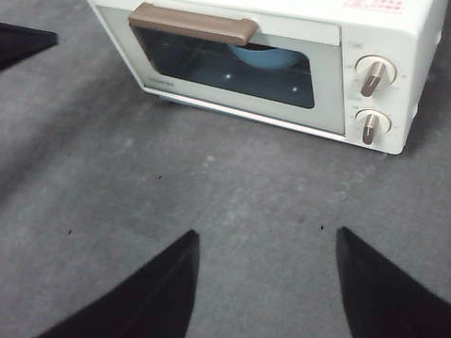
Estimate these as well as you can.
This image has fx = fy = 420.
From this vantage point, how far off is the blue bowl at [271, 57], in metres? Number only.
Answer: 0.438
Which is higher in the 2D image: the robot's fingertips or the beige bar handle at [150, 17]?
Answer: The beige bar handle at [150, 17]
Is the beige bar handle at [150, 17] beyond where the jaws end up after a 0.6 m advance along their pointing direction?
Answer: No
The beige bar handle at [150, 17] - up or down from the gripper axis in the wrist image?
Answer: up
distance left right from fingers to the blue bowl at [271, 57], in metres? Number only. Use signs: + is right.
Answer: 0.006
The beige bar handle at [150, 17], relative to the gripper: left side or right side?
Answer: left
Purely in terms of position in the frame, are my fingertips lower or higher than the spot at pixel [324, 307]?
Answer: Higher
